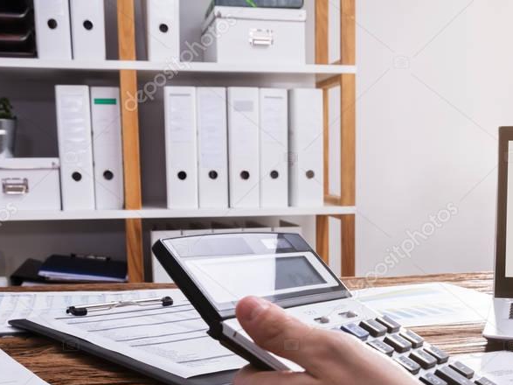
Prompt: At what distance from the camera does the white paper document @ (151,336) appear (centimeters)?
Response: Around 106.4 centimeters

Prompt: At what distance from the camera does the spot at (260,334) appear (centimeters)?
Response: Around 74.8 centimeters

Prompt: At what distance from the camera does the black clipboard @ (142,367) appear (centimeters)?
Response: Around 96.5 centimeters

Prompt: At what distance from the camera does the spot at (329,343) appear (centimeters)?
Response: Around 72.8 centimeters

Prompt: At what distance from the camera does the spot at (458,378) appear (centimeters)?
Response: Around 83.9 centimeters

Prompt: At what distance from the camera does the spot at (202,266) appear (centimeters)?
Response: Around 89.4 centimeters

